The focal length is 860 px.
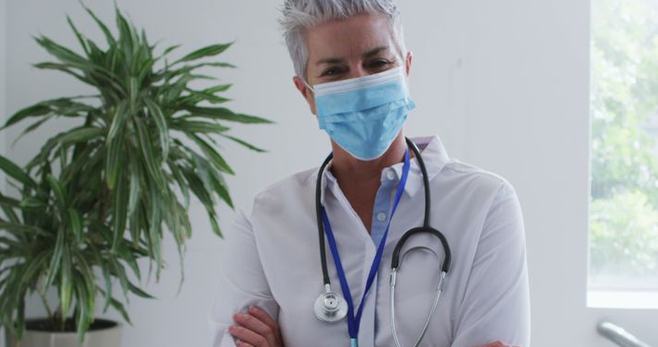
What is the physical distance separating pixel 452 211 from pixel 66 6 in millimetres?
2463

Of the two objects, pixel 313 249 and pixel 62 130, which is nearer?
pixel 313 249

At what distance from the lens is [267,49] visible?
11.5ft

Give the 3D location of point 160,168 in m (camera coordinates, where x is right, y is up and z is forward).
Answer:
(-0.56, 0.02, 2.86)

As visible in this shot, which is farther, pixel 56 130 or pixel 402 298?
pixel 56 130

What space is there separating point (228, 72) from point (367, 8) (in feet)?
6.92

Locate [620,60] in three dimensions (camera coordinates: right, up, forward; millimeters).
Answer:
(1308, 507, 3813)

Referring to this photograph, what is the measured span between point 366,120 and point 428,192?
17 centimetres

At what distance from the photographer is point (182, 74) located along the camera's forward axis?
121 inches

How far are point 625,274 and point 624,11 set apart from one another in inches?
46.5

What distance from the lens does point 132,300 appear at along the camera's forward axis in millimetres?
3474

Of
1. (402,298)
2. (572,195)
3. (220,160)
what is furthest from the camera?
(572,195)

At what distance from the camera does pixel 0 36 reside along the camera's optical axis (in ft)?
11.2

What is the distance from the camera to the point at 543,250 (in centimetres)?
355

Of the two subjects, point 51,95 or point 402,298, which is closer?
point 402,298

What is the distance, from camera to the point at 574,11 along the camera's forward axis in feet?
11.6

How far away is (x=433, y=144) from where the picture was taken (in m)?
1.63

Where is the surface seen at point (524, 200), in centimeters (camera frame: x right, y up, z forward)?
(82, -11, 355)

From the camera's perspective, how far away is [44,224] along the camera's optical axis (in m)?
2.94

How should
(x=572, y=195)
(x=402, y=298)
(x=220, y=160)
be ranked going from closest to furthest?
(x=402, y=298)
(x=220, y=160)
(x=572, y=195)

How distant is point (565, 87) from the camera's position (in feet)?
11.7

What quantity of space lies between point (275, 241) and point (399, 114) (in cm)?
32

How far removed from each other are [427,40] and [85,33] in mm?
1385
